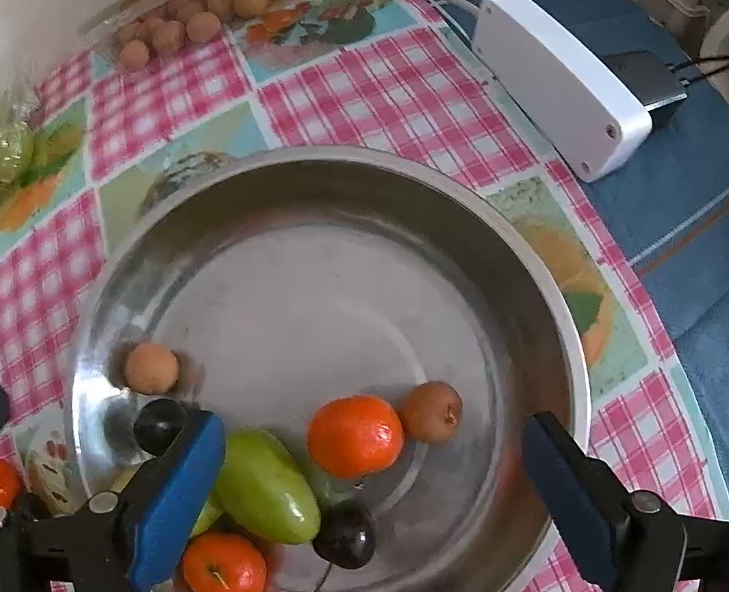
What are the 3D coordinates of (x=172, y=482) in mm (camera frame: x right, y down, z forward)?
(-41, 39, 75)

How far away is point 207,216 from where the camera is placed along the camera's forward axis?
0.193 meters

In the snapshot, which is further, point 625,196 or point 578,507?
point 625,196

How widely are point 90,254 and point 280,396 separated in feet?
0.500

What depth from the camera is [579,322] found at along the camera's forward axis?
18.2 centimetres

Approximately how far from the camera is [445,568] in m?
0.154

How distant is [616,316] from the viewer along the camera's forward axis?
7.13 inches

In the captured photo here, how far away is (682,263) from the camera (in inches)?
7.26

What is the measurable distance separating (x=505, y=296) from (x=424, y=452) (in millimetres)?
77

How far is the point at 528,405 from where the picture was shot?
16.5 cm

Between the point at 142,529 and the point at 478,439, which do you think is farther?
the point at 478,439

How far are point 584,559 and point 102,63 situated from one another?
0.433 meters

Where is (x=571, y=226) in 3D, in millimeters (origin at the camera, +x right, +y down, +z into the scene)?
(106, -36, 196)

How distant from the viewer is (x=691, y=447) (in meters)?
0.157

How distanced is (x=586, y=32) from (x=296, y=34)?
0.693 ft

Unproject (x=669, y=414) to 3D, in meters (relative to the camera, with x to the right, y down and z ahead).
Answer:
(0.153, 0.059, 0.164)

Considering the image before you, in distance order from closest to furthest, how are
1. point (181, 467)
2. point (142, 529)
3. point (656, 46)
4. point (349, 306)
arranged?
point (142, 529) < point (181, 467) < point (349, 306) < point (656, 46)

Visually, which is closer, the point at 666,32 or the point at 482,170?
the point at 482,170

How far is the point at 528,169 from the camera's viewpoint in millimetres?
207

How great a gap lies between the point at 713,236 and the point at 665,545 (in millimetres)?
225

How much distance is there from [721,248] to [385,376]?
216 millimetres

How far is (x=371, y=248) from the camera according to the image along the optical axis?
7.80 inches

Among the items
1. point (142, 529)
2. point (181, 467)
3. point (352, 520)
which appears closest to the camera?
point (142, 529)
